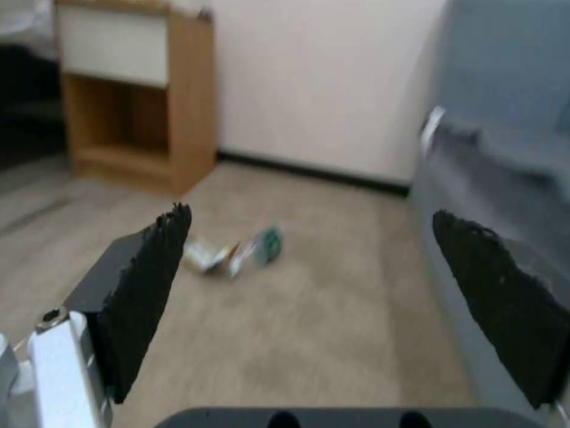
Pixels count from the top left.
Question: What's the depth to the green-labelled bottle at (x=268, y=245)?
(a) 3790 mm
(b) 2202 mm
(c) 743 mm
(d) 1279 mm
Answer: c

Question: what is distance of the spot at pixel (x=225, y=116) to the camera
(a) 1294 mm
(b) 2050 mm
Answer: a

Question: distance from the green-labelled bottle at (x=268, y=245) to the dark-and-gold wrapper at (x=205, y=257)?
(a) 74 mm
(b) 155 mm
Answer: b

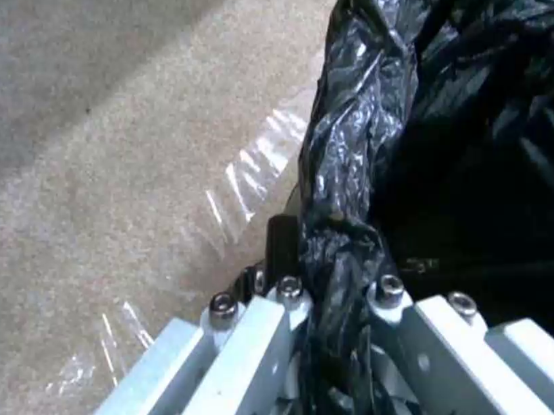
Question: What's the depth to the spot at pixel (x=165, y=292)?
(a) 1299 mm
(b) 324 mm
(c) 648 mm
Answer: b

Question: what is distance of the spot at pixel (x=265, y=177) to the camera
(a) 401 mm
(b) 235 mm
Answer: a

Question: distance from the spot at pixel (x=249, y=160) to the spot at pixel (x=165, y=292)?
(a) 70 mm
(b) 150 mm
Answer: b

